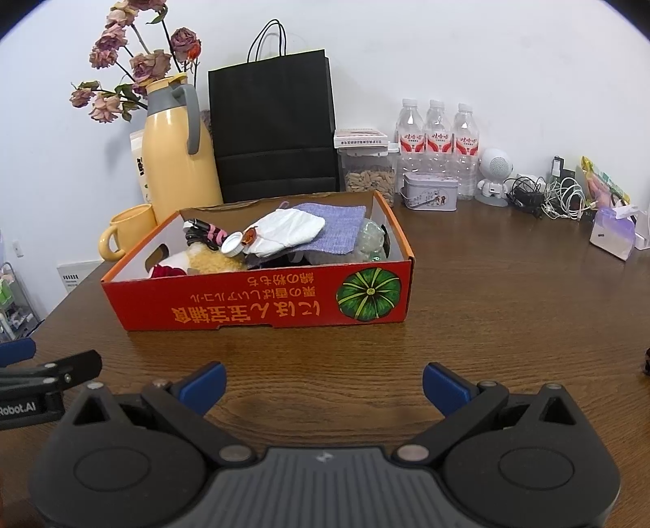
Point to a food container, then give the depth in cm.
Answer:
[370,171], 54.4 cm

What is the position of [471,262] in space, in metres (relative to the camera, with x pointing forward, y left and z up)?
(0.385, -0.202, 0.042)

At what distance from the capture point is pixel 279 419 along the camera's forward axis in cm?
21.3

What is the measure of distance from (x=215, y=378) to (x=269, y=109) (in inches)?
22.17

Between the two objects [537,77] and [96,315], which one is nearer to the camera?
[96,315]

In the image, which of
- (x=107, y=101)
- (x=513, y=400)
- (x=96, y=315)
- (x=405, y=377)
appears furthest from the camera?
(x=107, y=101)

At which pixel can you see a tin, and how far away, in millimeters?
[431, 191], 543 millimeters

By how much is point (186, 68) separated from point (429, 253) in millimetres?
506

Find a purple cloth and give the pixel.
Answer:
(329, 223)

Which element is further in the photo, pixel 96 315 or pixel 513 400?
pixel 96 315

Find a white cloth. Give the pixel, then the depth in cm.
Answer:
(291, 230), 30.3 cm

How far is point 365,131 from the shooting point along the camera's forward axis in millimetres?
550

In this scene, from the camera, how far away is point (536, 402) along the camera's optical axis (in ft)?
0.23

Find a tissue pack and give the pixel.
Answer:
(614, 234)

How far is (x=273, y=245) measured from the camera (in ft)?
0.97

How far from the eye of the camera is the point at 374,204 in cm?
43.7

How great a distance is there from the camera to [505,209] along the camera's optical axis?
0.57m

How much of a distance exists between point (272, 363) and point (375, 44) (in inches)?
26.30

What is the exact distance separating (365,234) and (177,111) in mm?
393

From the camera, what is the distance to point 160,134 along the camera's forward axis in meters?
0.41

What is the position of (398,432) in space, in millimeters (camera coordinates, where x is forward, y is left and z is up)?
(196, -52, -100)

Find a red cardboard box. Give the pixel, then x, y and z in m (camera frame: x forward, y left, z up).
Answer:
(260, 303), at (0.278, 0.061, -0.010)

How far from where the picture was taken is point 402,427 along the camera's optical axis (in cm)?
19.9
